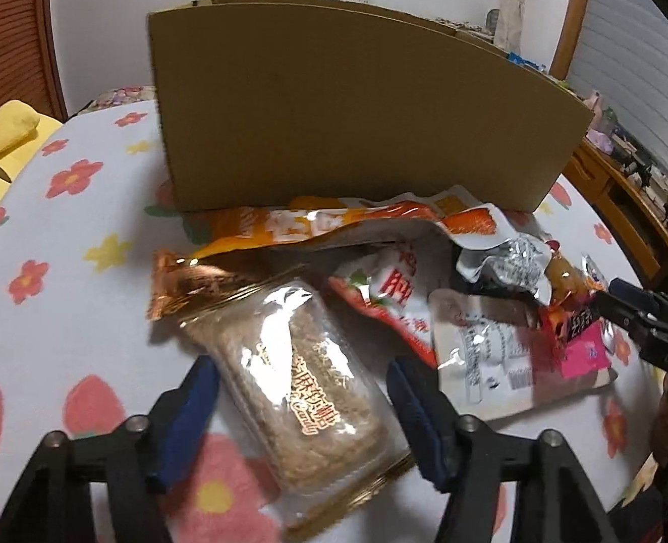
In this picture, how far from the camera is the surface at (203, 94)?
118 mm
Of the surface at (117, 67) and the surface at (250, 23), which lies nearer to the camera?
the surface at (250, 23)
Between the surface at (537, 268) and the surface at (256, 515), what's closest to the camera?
the surface at (256, 515)
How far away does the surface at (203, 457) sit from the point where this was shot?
98 mm
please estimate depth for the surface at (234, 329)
113 mm
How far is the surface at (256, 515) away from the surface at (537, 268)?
178 mm
